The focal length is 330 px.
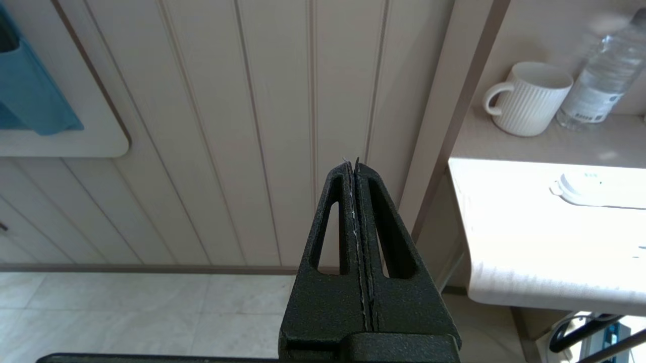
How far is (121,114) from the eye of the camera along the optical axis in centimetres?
69.7

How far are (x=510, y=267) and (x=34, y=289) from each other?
1.512m

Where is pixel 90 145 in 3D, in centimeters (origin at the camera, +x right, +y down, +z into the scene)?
(-52.5, -9.4, 74.4)

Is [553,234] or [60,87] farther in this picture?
[60,87]

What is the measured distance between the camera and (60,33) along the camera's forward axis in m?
0.568

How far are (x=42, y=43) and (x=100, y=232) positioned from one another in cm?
61.3

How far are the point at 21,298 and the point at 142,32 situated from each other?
1.166m

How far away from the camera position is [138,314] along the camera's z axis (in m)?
1.066

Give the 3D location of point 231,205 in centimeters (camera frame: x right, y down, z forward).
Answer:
(-24.4, 5.0, 89.8)

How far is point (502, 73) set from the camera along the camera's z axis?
57.2 centimetres

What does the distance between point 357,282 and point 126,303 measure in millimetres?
1264

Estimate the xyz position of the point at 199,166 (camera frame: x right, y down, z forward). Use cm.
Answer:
(-29.5, -5.1, 79.7)

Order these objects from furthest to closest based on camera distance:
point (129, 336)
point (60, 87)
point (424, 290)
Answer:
point (129, 336)
point (60, 87)
point (424, 290)

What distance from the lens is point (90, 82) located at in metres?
0.630

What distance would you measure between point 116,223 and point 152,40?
2.030ft

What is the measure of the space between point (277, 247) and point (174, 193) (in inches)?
13.71

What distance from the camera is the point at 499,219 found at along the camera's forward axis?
1.445 feet

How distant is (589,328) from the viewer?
0.951 metres

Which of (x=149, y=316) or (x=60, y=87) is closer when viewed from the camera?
(x=60, y=87)

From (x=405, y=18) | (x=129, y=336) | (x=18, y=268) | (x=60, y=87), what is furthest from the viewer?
(x=18, y=268)

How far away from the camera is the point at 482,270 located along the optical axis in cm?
39.9

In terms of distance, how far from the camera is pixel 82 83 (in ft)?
2.077

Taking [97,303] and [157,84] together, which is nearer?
[157,84]
